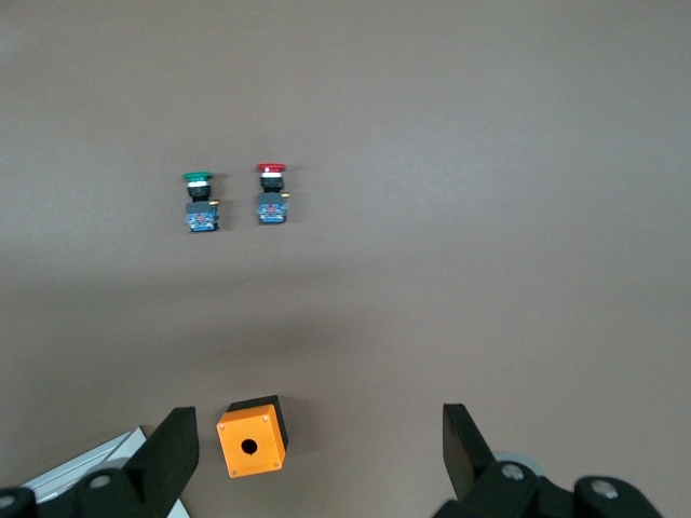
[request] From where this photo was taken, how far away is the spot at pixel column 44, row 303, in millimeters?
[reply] 596mm
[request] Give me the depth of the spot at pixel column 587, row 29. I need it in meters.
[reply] 0.540m
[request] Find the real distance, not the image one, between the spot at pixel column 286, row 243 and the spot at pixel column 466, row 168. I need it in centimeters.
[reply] 26.6cm
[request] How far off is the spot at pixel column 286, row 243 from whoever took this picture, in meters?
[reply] 0.582m
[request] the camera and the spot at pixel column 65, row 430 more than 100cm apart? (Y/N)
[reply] N
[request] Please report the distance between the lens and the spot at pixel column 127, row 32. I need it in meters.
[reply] 0.554m
